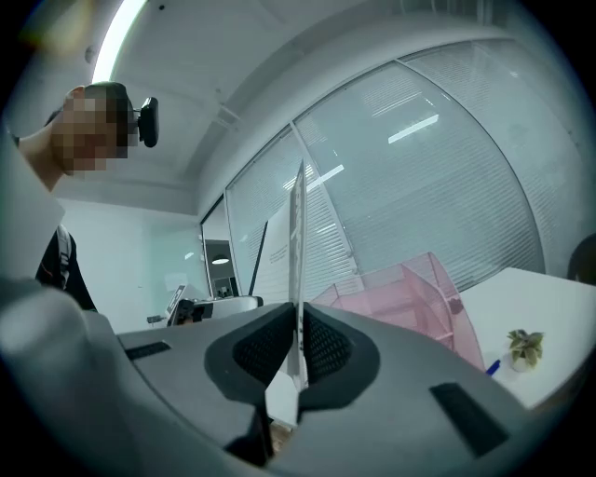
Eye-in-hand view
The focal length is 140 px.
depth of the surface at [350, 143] 0.759 m
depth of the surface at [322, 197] 0.848 m
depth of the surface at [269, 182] 1.139 m
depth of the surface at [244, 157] 1.383 m
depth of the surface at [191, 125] 1.426 m
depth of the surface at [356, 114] 0.735 m
